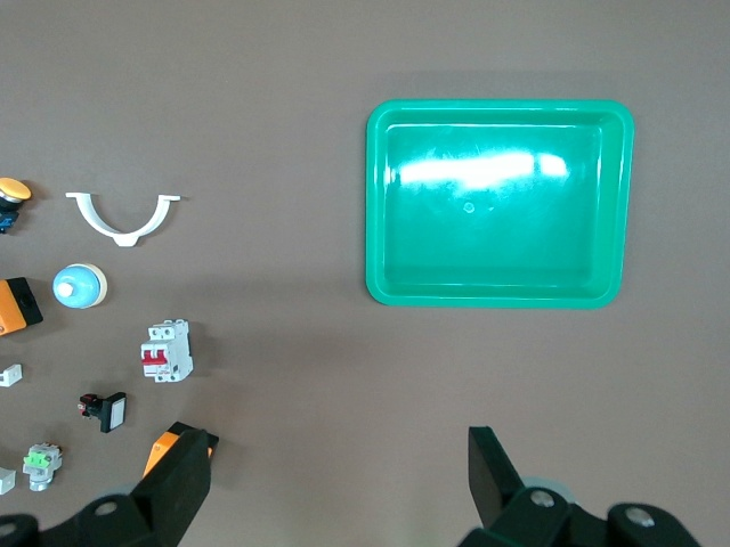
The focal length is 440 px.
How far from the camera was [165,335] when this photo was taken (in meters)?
0.590

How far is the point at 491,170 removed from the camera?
0.585m

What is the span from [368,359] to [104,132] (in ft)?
1.590

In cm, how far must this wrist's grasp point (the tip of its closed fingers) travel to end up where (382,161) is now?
46.3

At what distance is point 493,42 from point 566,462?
1.932 feet

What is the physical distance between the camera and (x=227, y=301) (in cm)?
62.8

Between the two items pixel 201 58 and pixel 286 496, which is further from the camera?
pixel 286 496

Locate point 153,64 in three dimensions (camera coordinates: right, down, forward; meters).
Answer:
(-0.289, -0.285, 0.589)

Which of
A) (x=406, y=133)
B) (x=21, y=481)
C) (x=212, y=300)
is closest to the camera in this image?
(x=406, y=133)

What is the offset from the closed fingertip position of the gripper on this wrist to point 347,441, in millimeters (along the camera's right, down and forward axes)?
(-19, 185, 483)

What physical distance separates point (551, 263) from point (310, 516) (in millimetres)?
514

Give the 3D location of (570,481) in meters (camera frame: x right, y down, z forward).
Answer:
(0.296, 0.301, 0.638)

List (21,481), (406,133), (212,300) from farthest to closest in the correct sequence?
(21,481) → (212,300) → (406,133)

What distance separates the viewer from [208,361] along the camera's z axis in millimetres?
642

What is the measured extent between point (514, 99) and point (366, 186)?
224mm

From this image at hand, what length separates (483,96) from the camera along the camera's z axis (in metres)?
0.574

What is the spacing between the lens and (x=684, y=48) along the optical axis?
1.817 ft

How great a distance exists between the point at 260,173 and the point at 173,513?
1.739 ft

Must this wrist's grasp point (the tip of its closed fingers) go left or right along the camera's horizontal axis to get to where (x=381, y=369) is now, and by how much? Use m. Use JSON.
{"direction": "right", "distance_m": 0.030}

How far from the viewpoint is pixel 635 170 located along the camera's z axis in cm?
57.6

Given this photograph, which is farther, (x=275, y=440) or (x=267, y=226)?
(x=275, y=440)

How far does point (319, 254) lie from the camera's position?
61.2 cm

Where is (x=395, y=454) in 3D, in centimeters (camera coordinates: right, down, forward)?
(4.0, 26.3, 64.6)

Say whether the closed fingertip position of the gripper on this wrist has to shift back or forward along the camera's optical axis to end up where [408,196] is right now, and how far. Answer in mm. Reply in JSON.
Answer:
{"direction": "forward", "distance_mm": 432}

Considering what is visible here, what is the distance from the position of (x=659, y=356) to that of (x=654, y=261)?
0.438ft

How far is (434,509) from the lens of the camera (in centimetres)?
65.5

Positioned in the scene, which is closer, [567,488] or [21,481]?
[567,488]
